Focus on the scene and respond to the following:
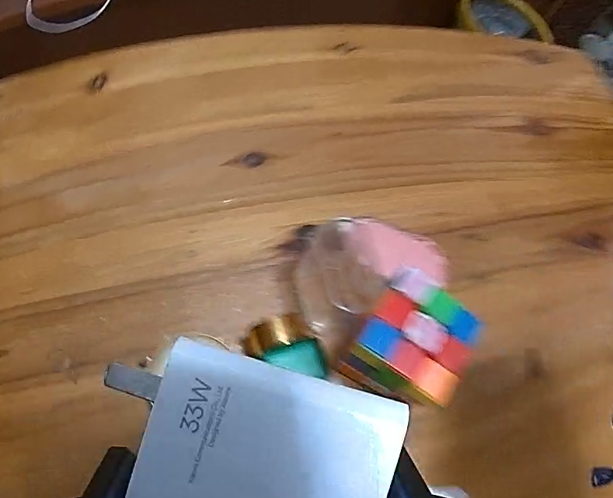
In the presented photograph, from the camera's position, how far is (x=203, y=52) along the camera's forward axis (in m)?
0.352

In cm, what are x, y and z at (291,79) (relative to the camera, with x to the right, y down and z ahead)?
(-0.9, -13.2, 35.6)

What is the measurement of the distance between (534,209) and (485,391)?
0.519ft

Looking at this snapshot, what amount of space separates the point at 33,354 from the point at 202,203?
0.464 feet

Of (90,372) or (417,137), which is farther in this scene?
(417,137)

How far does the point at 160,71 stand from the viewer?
1.105ft

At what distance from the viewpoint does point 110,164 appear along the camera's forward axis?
0.299m

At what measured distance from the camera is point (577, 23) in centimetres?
126.8

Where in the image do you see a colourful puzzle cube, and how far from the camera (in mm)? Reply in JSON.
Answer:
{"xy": [413, 345], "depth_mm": 235}

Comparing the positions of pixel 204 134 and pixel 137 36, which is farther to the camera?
pixel 137 36

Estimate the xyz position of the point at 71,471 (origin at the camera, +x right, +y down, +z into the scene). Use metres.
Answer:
(-0.131, 0.122, 0.222)

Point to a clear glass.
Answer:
[340,272]

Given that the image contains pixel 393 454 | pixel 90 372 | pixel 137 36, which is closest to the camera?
pixel 393 454

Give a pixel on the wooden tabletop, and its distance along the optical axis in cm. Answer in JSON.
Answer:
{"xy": [329, 125], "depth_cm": 34.5}

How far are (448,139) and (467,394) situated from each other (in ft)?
0.643

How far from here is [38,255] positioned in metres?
0.266

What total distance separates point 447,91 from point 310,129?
139 millimetres

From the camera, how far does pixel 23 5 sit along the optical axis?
71.6cm

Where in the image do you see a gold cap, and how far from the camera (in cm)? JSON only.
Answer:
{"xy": [290, 345], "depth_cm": 24.1}

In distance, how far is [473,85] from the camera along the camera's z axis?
15.73 inches

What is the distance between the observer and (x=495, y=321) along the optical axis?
31.2 centimetres

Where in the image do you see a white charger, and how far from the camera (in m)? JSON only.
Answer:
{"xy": [266, 466], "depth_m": 0.087}
